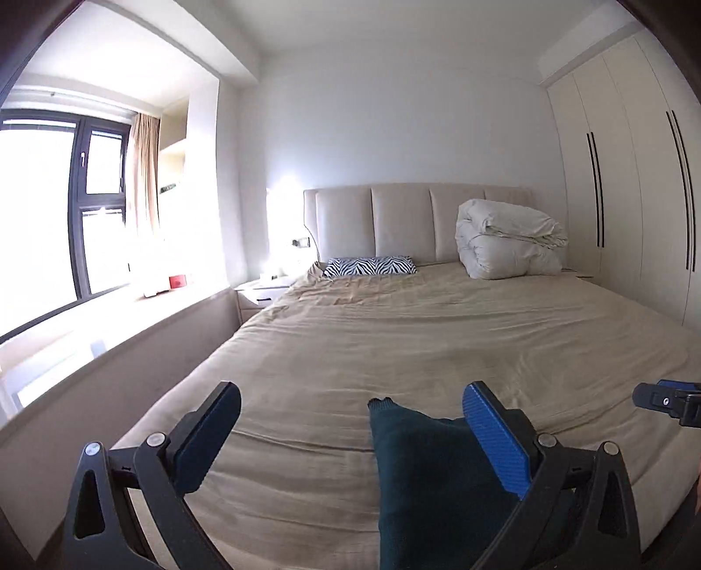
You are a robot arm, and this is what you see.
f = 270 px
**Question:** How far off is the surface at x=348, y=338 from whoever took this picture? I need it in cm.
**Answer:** It's about 79.4 cm away.

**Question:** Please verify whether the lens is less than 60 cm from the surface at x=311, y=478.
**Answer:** yes

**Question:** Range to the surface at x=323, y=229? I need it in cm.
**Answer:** I'd estimate 217.3 cm.

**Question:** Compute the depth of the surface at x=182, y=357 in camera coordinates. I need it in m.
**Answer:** It's 1.388 m away.

